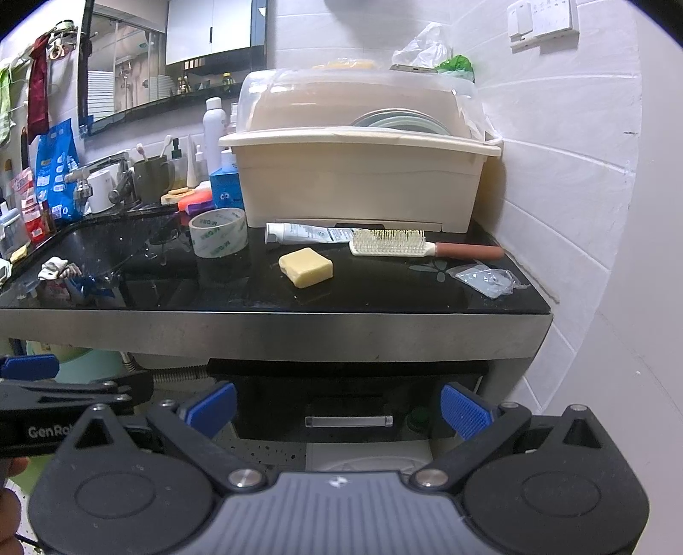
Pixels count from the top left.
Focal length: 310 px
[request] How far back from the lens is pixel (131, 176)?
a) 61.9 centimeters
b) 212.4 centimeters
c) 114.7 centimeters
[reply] a
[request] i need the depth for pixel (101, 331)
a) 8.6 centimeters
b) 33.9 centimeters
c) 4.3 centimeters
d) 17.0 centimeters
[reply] b
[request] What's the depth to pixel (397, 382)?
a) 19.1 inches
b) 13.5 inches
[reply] a
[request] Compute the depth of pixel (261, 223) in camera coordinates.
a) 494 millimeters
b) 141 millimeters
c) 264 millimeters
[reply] a
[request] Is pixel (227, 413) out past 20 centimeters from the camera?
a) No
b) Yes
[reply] a
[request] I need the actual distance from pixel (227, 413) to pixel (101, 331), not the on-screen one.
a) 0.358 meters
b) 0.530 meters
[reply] a
